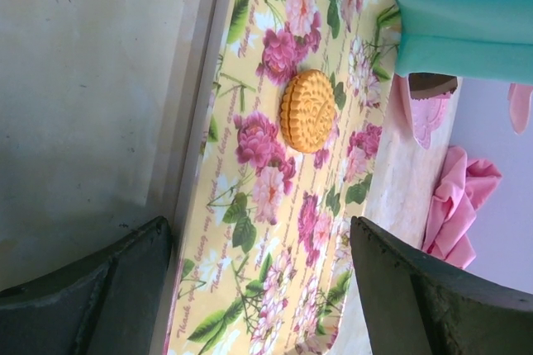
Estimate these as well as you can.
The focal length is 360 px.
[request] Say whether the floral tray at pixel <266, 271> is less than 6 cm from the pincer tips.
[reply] Nope.
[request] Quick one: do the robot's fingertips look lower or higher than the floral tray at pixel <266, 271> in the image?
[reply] Higher.
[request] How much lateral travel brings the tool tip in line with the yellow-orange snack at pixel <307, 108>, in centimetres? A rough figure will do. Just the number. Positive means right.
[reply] +3
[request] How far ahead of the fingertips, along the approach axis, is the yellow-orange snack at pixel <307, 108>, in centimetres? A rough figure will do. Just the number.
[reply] 8
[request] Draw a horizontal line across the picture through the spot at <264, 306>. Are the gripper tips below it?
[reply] Nope.
